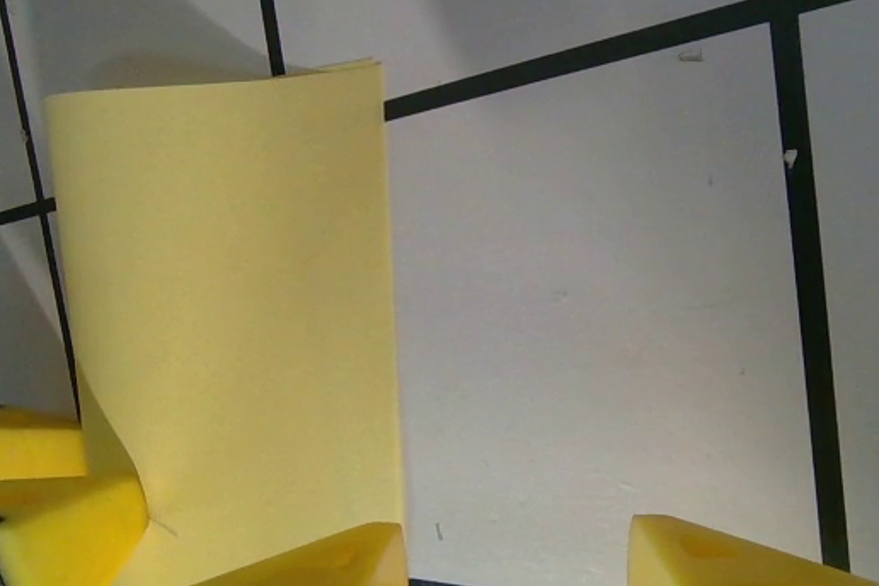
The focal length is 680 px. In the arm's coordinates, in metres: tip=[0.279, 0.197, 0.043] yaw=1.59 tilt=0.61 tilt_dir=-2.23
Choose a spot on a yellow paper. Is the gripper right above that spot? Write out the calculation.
Yellow paper: at (224, 206)
Spot straight below the gripper: (600, 479)
Gap right in the image ≈ -0.091 m
Gap up in the image ≈ 0.053 m
Image right, in the arm's axes = (cos(yaw), sin(yaw)) = (cos(1.59), sin(1.59)) = (-0.019, 1.000)
Image up, in the arm's axes = (-sin(yaw), cos(yaw)) = (-1.000, -0.019)
Move = gap right × image right + gap up × image up = -0.091 × (-0.019, 1.000) + 0.053 × (-1.000, -0.019) = (-0.051, -0.092) m
Target = tip + move = (0.279, 0.197) + (-0.051, -0.092) = (0.228, 0.105) m
Distance to move = √((-0.051)² + (-0.092)²) = 0.105 m
Lined up (within 0.02 m)? 0.105 ≥ 0.02, so no
